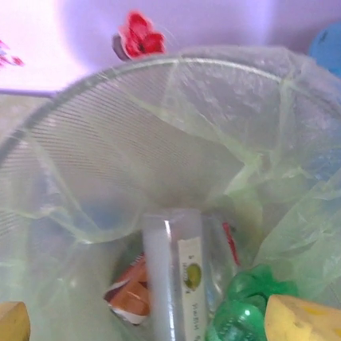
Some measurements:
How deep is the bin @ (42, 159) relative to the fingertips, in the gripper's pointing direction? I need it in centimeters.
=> 16.1cm
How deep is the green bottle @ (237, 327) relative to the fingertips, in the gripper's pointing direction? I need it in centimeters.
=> 13.9cm
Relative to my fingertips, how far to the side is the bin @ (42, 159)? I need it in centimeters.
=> 7.8cm to the left
